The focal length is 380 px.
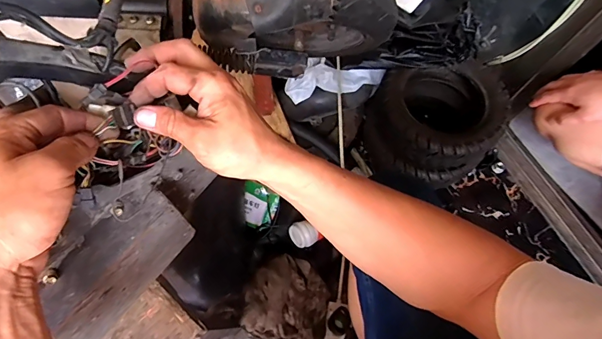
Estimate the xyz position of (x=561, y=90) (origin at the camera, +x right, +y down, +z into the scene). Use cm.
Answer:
(46.5, -14.2, 72.9)

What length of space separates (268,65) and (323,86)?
12.38 inches

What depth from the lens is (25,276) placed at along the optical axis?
0.23 meters

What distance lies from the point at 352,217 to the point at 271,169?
0.09 m

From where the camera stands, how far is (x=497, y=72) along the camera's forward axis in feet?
2.72

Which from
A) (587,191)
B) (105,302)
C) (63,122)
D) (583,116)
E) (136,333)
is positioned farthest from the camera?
(587,191)

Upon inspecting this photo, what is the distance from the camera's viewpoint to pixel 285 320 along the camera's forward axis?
81.3cm

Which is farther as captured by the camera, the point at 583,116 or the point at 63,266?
the point at 583,116

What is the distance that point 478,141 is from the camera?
753 millimetres

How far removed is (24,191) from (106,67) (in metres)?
0.15

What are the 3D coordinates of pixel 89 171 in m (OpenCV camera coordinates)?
(-0.171, 0.002, 0.295)

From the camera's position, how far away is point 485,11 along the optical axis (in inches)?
40.87

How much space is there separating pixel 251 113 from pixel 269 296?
1.742ft

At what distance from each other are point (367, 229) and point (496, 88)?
24.06 inches

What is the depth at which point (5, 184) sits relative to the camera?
211 mm

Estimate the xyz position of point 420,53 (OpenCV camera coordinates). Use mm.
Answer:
(230, -226, 765)

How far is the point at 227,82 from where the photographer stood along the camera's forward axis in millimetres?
322

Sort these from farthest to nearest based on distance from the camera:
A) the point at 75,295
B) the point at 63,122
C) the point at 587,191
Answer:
1. the point at 587,191
2. the point at 75,295
3. the point at 63,122

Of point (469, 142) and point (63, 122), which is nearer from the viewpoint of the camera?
point (63, 122)

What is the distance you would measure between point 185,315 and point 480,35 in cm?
76.9

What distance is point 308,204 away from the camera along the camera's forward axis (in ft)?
1.18

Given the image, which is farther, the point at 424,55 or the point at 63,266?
the point at 424,55

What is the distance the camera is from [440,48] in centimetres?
76.3
